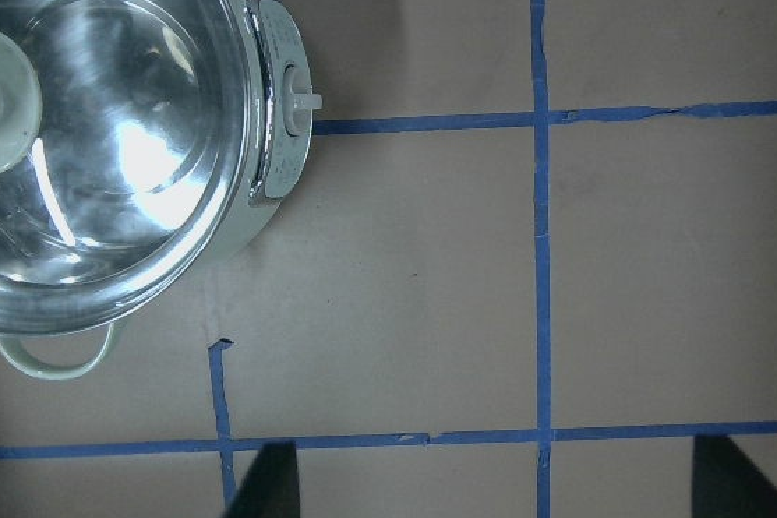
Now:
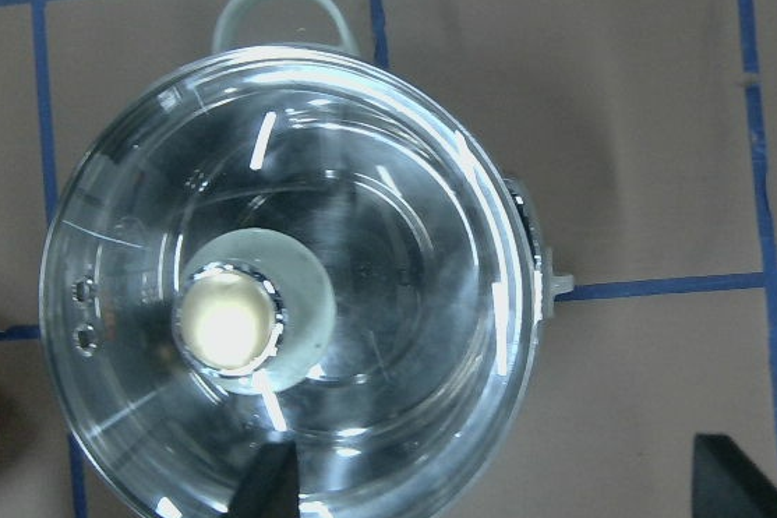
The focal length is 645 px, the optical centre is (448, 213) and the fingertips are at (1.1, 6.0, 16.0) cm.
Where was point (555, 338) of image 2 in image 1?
[341, 169]
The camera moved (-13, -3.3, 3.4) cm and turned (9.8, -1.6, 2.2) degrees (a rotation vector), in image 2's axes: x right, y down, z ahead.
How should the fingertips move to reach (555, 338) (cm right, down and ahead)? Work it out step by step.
Match in image 1: (341, 169)
Lens distortion: small
With the camera's turn undone = (341, 169) rotated by (-9.8, 1.6, -2.2) degrees = (360, 283)
Shift in x = 360 - 555 = -195 px
Pixels from centre = 360 - 448 = -88 px
Depth = (focal length * move right - pixels from centre * move ahead) / shift = (645 * (-13) - (-88) * 3.4) / (-195) = (-8385 - (-299.2)) / (-195) = -8085.8 / (-195) = 41.5 cm
Right of the camera = (x - centre x) * depth / focal length = (555 - 448) * 41.5 / 645 = 6.9 cm
Down from the camera = (y - centre y) * depth / focal length = (338 - 213) * 41.5 / 645 = 8.0 cm
Offset = (right, down, depth) - fingertips = (6.9, 8.0, 41.5) - (1.1, 6.0, 16.0) = (5.8, 2.0, 25.5) cm
If I closed now, would that point be between the fingertips? no
